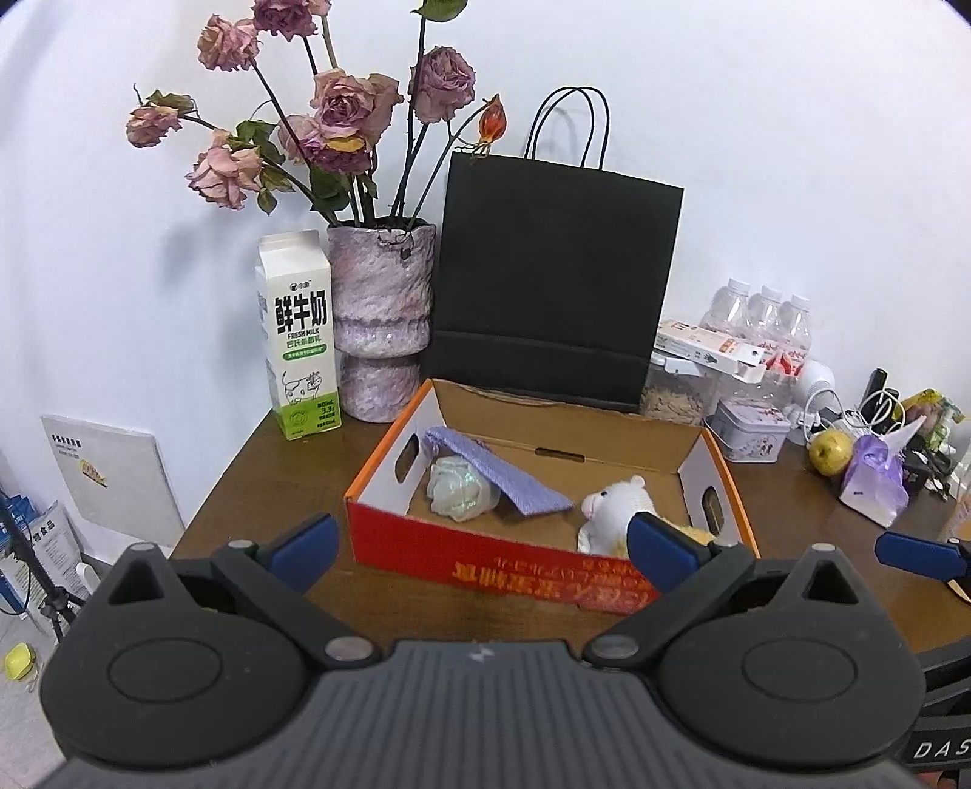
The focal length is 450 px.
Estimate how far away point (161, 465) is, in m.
0.738
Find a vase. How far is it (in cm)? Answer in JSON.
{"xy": [379, 269], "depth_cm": 44.9}
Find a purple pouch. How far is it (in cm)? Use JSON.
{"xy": [865, 497], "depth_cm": 43.8}
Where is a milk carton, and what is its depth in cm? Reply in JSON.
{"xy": [295, 267], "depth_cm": 42.4}
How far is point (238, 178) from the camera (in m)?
0.317
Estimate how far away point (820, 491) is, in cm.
49.1
